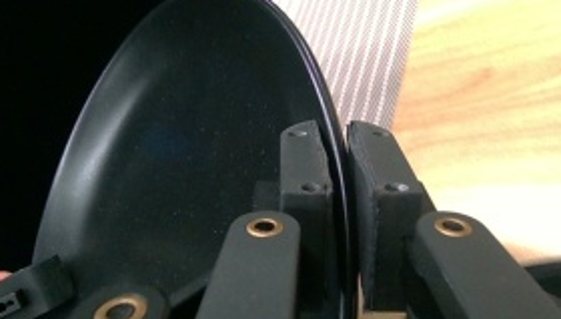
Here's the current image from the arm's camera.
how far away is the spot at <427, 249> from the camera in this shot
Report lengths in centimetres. Around 6.6 cm.
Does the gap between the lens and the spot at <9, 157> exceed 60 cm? Yes.
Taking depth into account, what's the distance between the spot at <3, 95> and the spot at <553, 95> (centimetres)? Around 102.2 cm.
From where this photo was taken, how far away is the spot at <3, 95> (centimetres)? Around 92.5 cm.
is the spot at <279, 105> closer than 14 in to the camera Yes.
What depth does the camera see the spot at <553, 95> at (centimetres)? Around 20.1 cm.
